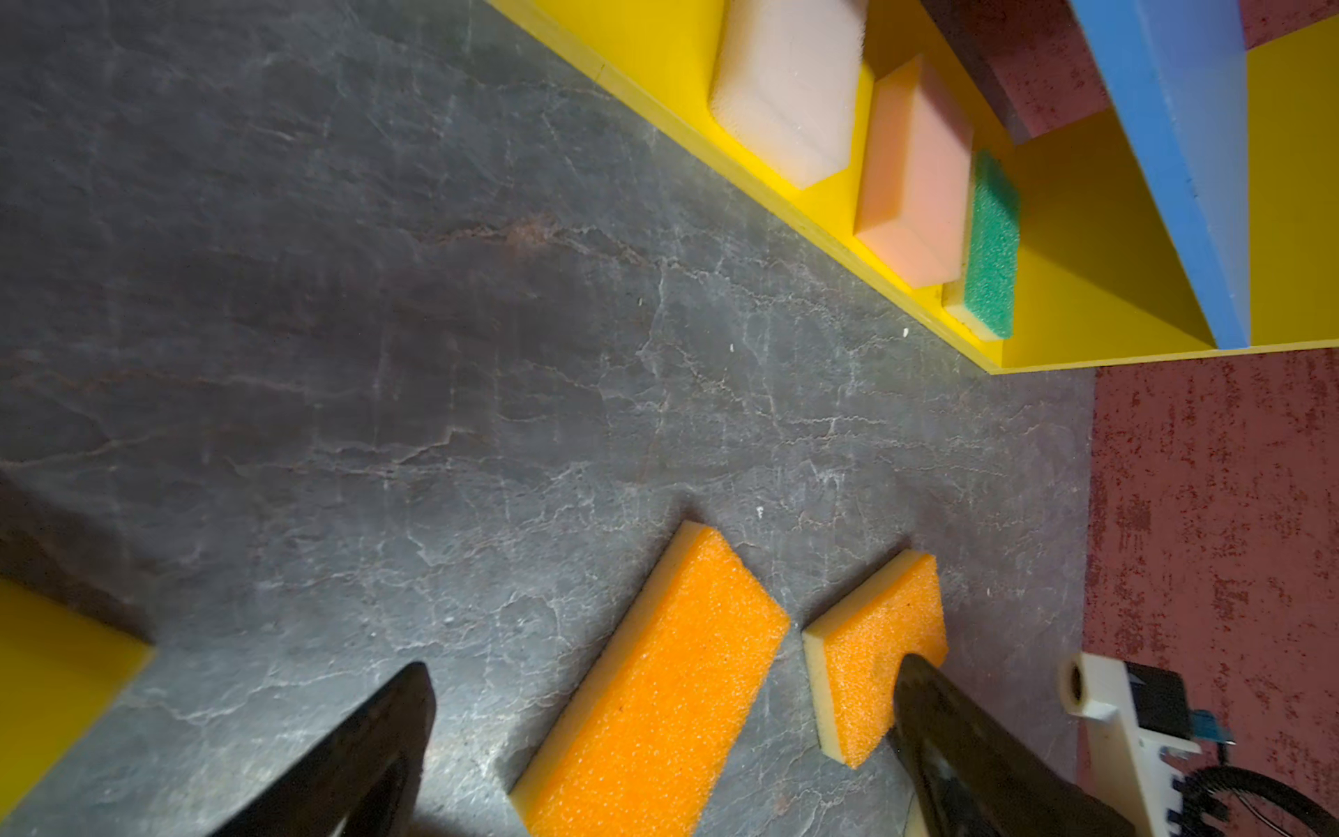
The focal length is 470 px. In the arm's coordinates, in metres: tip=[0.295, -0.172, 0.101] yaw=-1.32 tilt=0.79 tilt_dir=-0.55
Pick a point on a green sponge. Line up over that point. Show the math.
Green sponge: pixel (978, 298)
Going straight down, the gripper lands at: (507, 579)
Offset right in the picture ≈ 0.314 m
Offset up in the picture ≈ 0.139 m
Picture right, in the arm's axes = (cos(yaw), sin(yaw)) = (cos(-1.32), sin(-1.32)) = (0.248, -0.969)
Picture up, in the arm's axes = (-sin(yaw), cos(yaw)) = (0.969, 0.248)
Move = offset right × picture right + offset up × picture up = 0.314 × (0.248, -0.969) + 0.139 × (0.969, 0.248) = (0.213, -0.270) m
Goal = tip + move = (0.295, -0.172) + (0.213, -0.270) = (0.508, -0.442) m
Distance to move = √(0.213² + (-0.270)²) = 0.344 m
Lined up already (within 0.02 m)? 0.344 ≥ 0.02, so no
